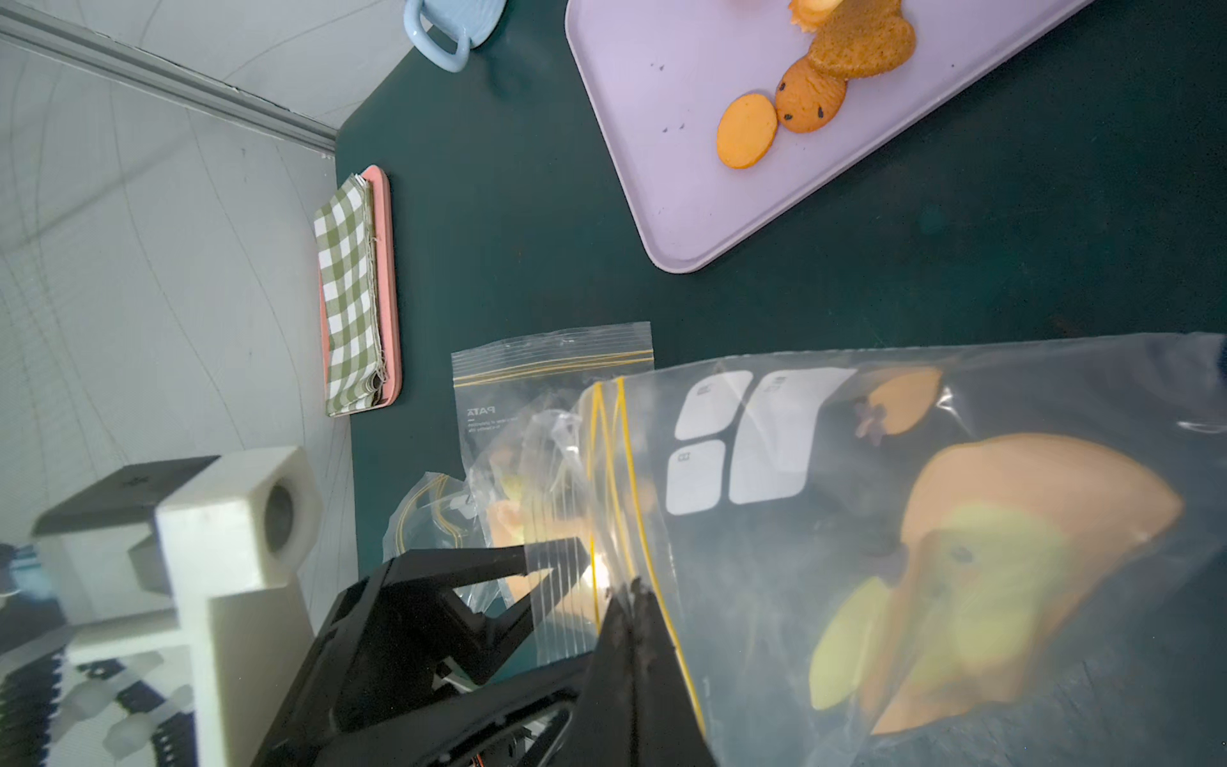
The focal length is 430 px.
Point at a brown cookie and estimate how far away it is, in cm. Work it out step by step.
Pixel: (811, 94)
Edges: (779, 82), (833, 116)
Span in the image = sqrt((833 - 779)**2 + (116 - 82)**2) = 64 px
True span ~ 4.1 cm
Distance = focal length * true span / span in the image = 430 * 4.1 / 64 = 27.5 cm
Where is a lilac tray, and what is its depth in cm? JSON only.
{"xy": [666, 57], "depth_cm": 32.8}
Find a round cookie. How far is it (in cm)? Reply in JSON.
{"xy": [748, 123], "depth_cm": 28.7}
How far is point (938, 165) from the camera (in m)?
0.23
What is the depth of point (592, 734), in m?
0.06
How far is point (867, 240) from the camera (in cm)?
24.9
